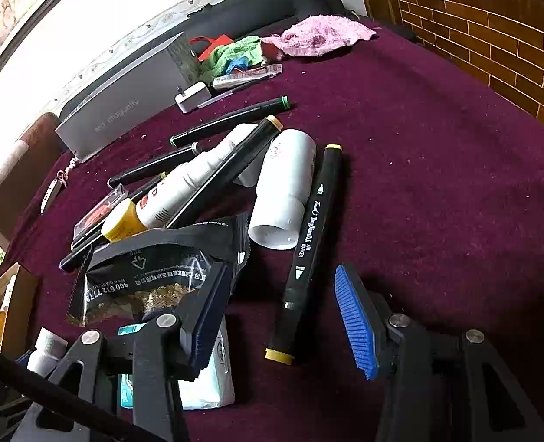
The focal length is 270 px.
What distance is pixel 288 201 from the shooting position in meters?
0.148

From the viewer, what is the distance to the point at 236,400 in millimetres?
115

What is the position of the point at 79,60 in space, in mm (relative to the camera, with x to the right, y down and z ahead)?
(-1275, -1006, 1164)

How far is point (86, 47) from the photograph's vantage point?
3.663 ft

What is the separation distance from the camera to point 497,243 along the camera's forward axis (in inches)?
4.25

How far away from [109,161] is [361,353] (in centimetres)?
44.7

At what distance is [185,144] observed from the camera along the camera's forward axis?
0.956 ft

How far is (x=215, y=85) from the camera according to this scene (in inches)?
13.77

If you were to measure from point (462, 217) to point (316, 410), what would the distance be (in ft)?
0.425

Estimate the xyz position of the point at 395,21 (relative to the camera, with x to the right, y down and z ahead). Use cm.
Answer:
(59.7, -96.3, 92.4)

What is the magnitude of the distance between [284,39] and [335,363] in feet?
1.271

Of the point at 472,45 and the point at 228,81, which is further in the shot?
the point at 472,45

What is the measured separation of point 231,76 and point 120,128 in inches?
8.99

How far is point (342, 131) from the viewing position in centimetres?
20.8

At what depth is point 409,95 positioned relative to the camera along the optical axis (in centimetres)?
20.6

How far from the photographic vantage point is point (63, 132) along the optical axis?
37.7 cm

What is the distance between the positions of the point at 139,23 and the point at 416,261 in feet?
5.860

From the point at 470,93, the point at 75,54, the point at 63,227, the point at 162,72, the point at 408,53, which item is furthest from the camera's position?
the point at 75,54

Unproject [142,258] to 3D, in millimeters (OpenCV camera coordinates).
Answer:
(-77, 23, 145)

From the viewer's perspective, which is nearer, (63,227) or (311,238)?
(311,238)

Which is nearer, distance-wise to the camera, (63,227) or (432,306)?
(432,306)

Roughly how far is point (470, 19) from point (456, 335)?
0.892 m

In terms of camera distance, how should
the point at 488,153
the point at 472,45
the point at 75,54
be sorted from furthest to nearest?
the point at 75,54 → the point at 472,45 → the point at 488,153
